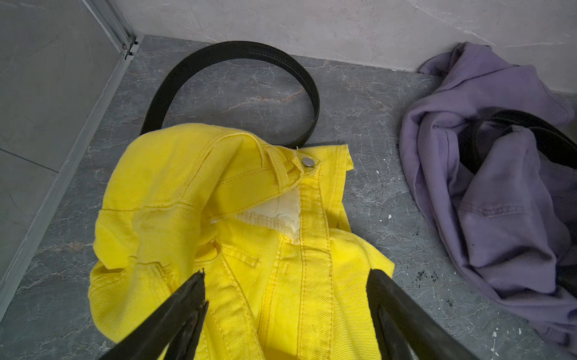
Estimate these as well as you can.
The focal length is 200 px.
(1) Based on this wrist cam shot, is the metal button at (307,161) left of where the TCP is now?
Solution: no
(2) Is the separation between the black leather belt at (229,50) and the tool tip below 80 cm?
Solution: yes
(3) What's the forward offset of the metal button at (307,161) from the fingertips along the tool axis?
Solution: Approximately 17.3 cm.
